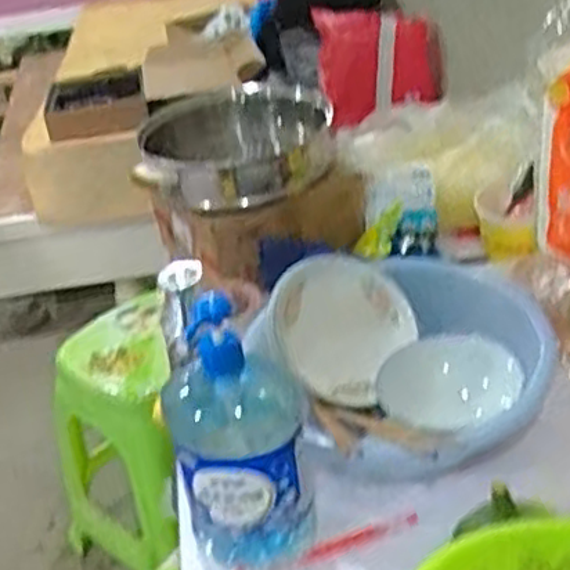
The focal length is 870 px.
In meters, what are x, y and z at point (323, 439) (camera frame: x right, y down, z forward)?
(0.038, 0.154, 0.868)

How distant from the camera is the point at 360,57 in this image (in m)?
1.927

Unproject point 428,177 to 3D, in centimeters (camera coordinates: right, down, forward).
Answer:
(19.7, -14.8, 119.2)

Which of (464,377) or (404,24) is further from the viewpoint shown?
(404,24)

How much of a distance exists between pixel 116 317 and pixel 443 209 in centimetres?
78.7

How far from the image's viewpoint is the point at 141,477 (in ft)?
6.598

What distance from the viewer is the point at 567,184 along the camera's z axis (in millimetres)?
959

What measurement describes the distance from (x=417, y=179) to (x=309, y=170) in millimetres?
149

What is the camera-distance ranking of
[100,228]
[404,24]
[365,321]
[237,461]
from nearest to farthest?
[237,461]
[365,321]
[404,24]
[100,228]

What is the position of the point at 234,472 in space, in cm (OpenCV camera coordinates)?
(-4.4, 16.2, 75.3)

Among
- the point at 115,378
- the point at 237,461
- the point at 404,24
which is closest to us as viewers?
the point at 237,461

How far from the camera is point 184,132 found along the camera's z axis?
1.360 meters

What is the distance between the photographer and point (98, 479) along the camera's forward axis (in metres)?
2.001

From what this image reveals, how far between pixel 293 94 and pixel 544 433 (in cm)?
60.8

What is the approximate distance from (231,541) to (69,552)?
1307mm

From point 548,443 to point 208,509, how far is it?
382mm

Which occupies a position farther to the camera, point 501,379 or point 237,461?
point 501,379

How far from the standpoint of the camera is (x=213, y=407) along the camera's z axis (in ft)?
2.556

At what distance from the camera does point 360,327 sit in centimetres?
100.3

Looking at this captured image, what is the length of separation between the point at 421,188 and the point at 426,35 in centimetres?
84.1

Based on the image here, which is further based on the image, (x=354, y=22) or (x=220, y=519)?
(x=354, y=22)

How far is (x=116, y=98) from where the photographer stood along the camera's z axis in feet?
8.132

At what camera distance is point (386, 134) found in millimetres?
1286
